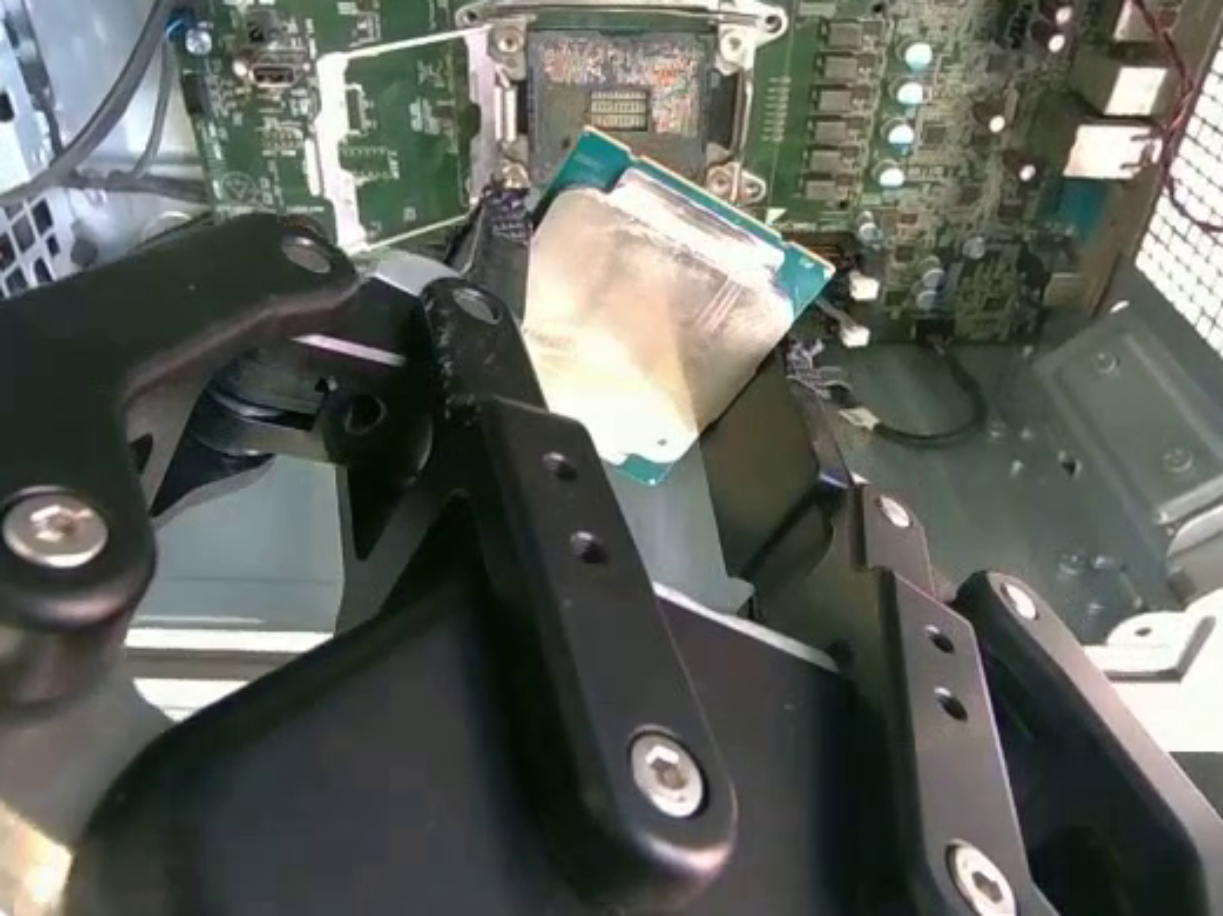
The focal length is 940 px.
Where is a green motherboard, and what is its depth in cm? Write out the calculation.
Pixel: (825, 12)
Edge pixels: (184, 76), (1066, 76)
Apparent size = 1066 - 184 = 882 px
Real size ~ 28.3 cm
Depth = focal length * real size / apparent size = 940 * 28.3 / 882 = 30.2 cm
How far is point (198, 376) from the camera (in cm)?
8.5
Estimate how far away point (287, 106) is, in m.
0.307
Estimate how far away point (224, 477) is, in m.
0.097
